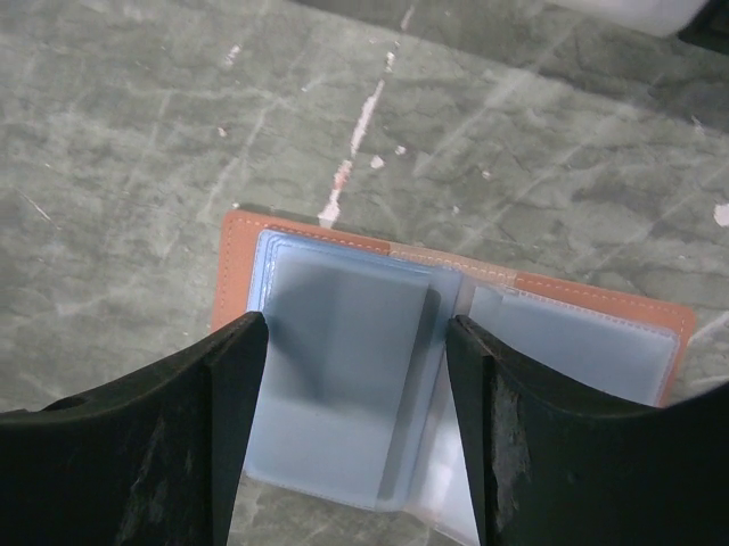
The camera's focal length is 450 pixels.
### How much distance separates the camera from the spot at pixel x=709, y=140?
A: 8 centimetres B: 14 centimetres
B

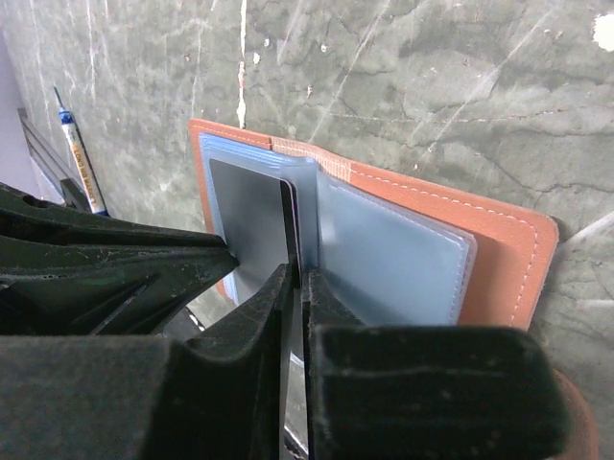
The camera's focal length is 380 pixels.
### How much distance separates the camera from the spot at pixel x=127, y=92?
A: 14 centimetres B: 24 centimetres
B

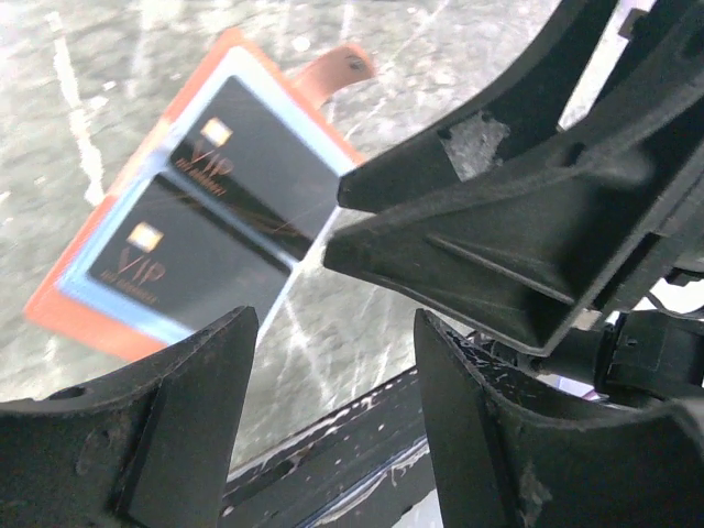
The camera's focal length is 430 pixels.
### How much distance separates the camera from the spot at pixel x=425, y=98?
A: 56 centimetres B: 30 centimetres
B

